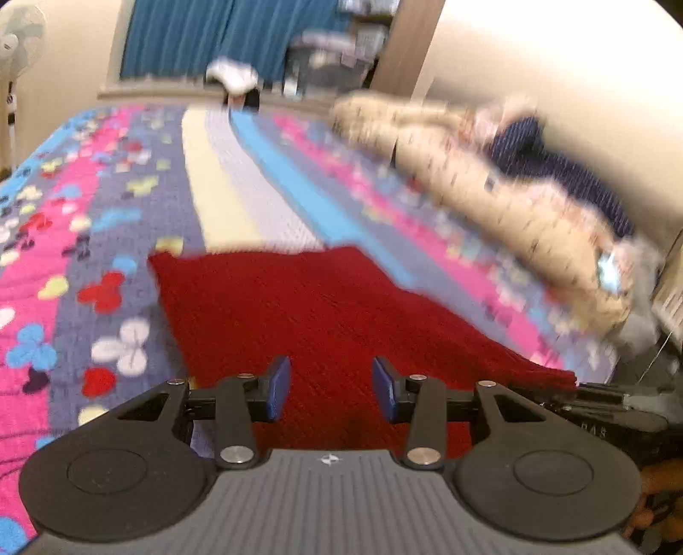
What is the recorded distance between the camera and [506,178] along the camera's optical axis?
43.43 inches

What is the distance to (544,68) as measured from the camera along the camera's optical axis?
135.8 cm

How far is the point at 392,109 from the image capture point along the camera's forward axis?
125.9 centimetres

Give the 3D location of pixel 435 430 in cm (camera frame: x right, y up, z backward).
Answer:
(2.5, -3.5, -6.8)

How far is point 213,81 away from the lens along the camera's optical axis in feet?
5.559

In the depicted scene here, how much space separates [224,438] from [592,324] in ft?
2.818

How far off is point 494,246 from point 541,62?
1.716 meters

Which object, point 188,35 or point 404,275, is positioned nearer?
point 404,275

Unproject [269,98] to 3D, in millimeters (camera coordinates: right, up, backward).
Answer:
(-434, 1261, -1857)

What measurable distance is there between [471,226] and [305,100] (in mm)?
1708

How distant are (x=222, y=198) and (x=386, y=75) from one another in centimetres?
218.4

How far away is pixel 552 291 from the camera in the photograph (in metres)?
0.706

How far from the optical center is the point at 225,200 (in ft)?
1.846

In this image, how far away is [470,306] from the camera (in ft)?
1.667

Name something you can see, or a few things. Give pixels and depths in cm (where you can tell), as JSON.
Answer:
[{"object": "dark red knit garment", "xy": [307, 316]}, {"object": "cream patterned quilt", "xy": [491, 188], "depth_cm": 85.4}, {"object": "flowered bedspread", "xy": [77, 239], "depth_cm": 35.2}, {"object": "dark blue garment", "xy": [551, 171], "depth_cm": 110.5}]

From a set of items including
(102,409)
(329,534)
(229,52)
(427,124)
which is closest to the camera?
(329,534)

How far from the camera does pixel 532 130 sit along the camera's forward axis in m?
1.109

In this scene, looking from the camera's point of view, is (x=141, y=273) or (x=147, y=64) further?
(x=147, y=64)
